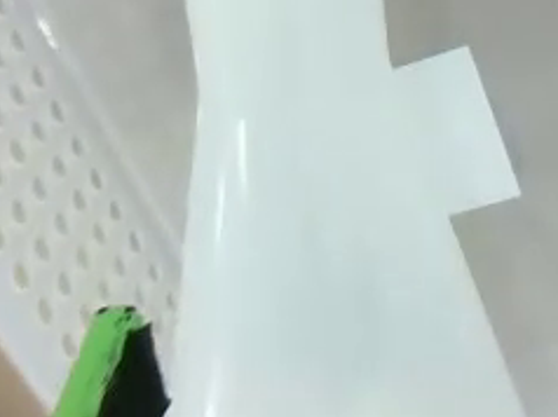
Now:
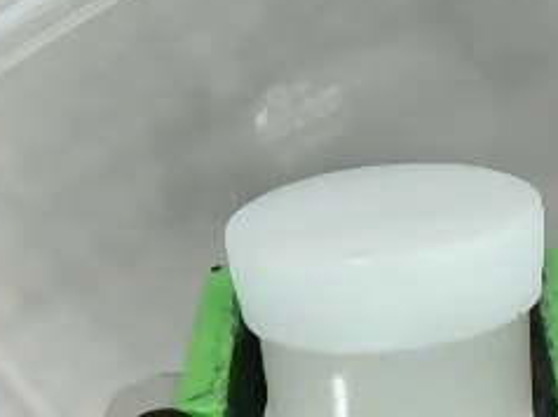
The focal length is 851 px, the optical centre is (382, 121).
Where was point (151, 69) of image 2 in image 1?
out of view
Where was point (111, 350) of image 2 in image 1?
[134, 10]
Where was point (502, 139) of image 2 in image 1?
out of view
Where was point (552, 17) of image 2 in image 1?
out of view
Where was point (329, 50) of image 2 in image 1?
out of view
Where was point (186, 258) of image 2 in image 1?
out of view
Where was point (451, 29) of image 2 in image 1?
out of view
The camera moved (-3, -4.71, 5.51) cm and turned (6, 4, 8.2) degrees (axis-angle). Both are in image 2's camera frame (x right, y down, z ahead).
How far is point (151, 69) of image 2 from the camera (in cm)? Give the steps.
Match in image 1: out of view, so can't triangulate
Depth ≈ 15.9 cm
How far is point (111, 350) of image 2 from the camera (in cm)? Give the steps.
Match in image 1: (134, 10)
Lens distortion: too large to triangulate
Depth ≈ 18.0 cm
